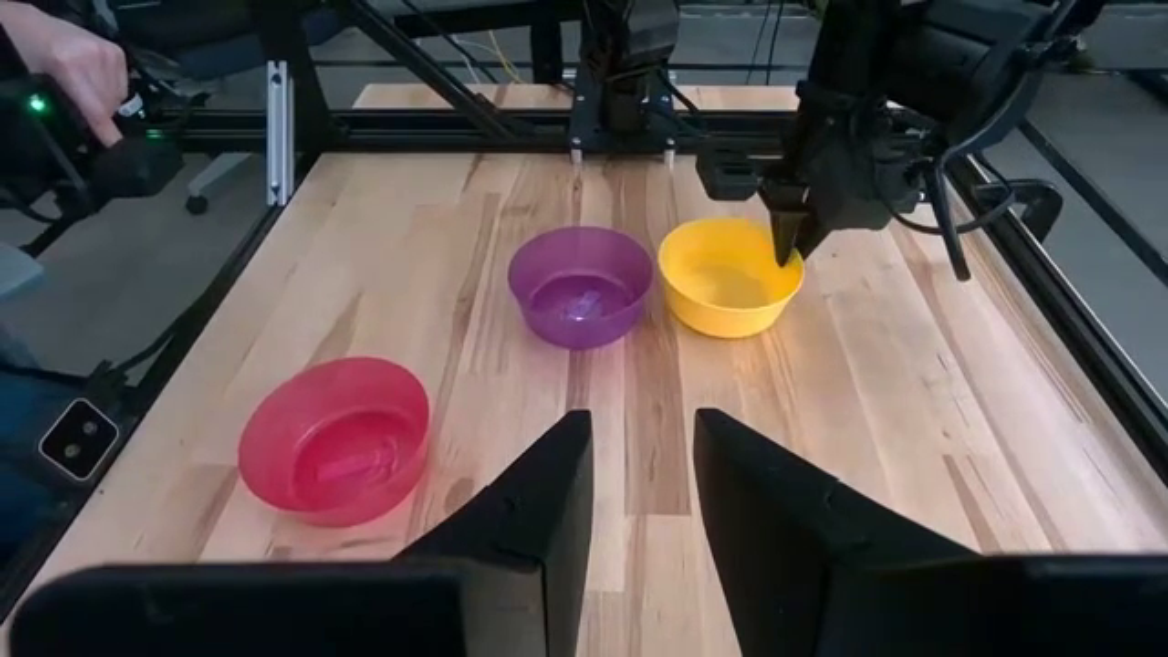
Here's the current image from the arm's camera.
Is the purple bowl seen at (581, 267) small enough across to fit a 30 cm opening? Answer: yes
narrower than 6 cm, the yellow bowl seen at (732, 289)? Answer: no
